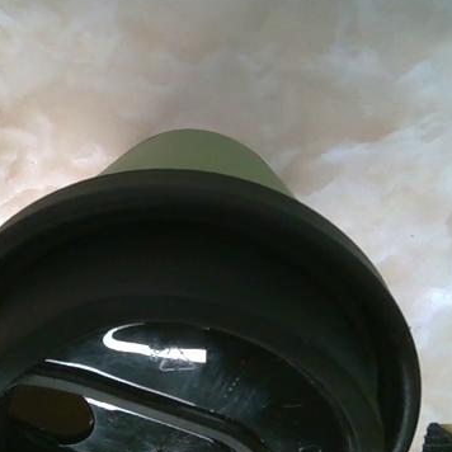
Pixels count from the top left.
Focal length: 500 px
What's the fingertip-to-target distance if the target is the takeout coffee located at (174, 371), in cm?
2.5
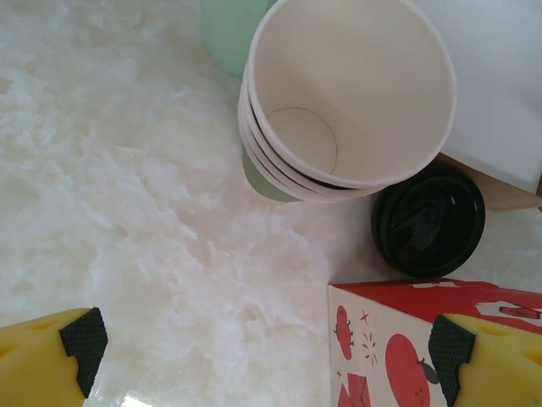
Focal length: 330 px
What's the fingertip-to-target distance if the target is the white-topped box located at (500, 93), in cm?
30.6
